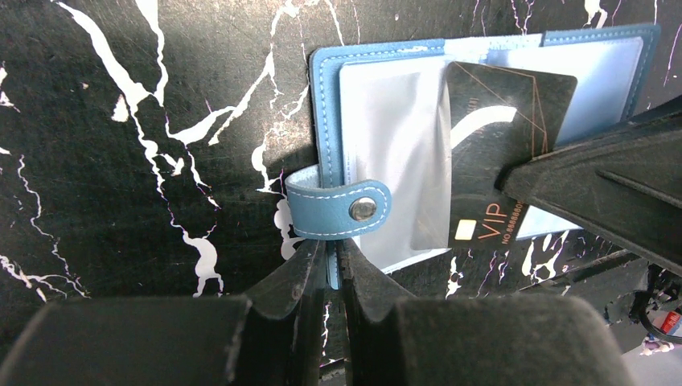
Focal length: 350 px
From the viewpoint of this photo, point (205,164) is 4.7 in away.
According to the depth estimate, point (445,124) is 5.7 in from the camera.
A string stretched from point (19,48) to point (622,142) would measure 7.8 in.
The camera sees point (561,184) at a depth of 5.8 in.
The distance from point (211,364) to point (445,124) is 5.3 in.
